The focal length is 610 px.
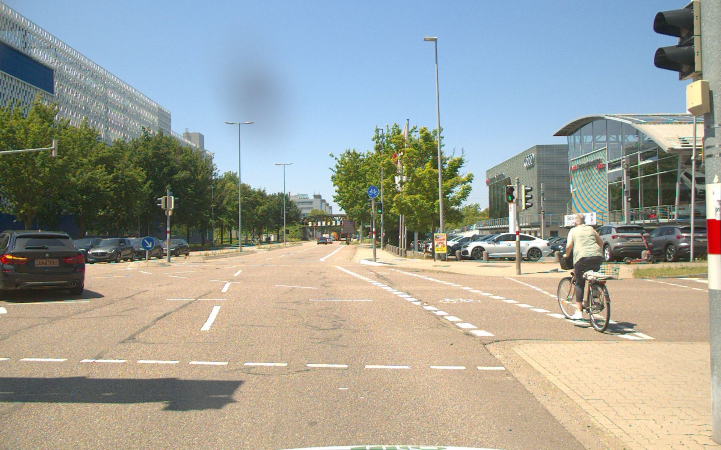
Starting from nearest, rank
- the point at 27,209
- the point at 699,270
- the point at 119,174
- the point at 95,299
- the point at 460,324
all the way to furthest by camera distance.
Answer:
the point at 460,324 → the point at 95,299 → the point at 699,270 → the point at 27,209 → the point at 119,174

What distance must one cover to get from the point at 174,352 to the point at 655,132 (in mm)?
43477

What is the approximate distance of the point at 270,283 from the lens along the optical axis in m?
17.5

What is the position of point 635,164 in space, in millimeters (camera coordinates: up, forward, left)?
(4266, 47500, -21061)

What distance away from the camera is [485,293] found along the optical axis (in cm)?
1424

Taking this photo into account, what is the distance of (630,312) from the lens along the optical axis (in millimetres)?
11156

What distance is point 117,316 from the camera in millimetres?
10646

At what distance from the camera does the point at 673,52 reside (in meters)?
4.68

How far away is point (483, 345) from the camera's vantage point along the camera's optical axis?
8.02 m

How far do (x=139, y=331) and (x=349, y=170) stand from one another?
182 ft

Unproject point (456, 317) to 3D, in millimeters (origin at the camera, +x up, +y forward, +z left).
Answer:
(-1576, 10390, -1548)

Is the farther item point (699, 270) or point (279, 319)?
point (699, 270)

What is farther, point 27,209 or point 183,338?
point 27,209

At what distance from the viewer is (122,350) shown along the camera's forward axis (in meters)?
7.61

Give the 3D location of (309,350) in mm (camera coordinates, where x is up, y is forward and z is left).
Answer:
(-1553, 7663, 725)

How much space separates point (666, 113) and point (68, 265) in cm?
5072

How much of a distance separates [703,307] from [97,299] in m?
12.6

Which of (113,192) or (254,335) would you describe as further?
(113,192)

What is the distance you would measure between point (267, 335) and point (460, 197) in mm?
23223

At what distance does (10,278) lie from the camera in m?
12.4

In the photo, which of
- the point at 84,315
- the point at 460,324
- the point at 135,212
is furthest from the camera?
the point at 135,212

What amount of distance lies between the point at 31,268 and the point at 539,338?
10.3 metres

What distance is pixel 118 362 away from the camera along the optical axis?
6.92 meters
